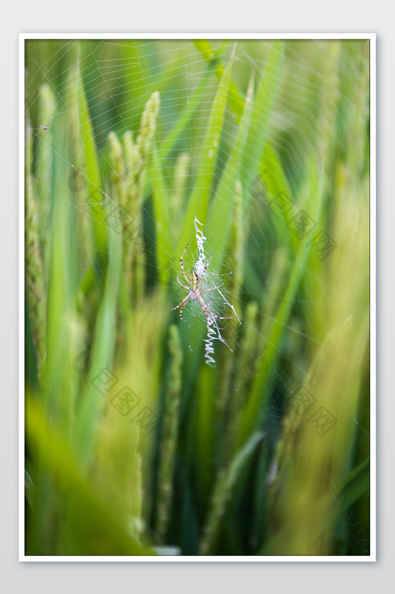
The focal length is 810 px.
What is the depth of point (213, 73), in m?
0.369
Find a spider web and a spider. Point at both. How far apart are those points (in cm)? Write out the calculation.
Spider web: at (122, 114), depth ≈ 36.9 cm
Spider: at (196, 291), depth ≈ 36.7 cm
Offset in the image plane ≈ 8.8 cm
Depth offset = 36.9 - 36.7 = 0.2 cm
Distance = √(offset in the image plane² + depth offset²) = √(8.8² + 0.2²) = 8.8 cm
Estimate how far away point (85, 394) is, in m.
0.373
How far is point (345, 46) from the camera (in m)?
0.372
